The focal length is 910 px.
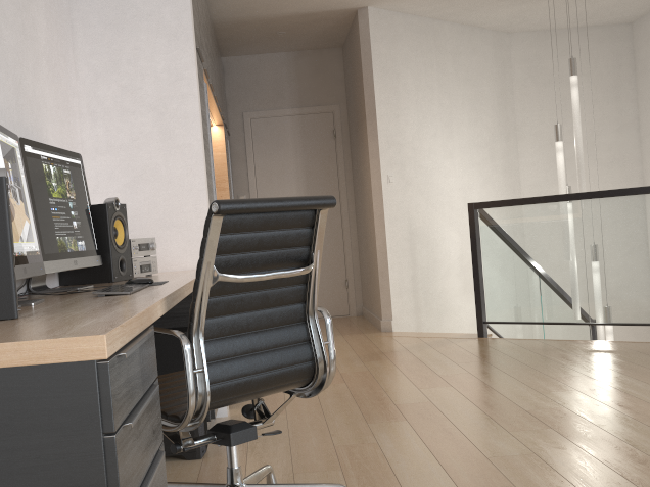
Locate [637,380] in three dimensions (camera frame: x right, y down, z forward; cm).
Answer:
(158, 70, 472)

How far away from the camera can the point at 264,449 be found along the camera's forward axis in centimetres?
376

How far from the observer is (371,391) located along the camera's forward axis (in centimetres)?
492

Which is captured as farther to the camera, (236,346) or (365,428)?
(365,428)

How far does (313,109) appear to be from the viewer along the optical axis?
9104 mm

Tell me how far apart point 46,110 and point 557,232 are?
3.85 metres

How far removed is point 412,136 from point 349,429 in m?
4.30

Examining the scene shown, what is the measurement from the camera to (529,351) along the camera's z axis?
594 cm

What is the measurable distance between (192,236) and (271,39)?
171 inches

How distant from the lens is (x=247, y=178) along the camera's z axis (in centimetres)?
908

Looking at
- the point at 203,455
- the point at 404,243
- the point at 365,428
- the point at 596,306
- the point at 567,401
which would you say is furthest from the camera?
the point at 404,243

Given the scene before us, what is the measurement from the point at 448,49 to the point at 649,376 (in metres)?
4.39

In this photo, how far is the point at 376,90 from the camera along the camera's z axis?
7567 mm

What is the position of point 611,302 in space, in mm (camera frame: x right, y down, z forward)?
(1896, 395, 6160)

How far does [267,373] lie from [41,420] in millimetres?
1097

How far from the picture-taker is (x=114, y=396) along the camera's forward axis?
60.6 inches

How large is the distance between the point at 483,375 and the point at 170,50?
249 centimetres

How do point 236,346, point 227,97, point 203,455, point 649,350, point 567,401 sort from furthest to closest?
point 227,97, point 649,350, point 567,401, point 203,455, point 236,346

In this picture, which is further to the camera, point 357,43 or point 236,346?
point 357,43

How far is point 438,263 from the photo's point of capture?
8.12 metres

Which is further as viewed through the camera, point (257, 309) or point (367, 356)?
point (367, 356)

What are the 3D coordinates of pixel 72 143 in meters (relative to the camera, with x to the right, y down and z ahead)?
(-1.20, -0.47, 4.23)

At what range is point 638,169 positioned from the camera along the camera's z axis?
9.33 m
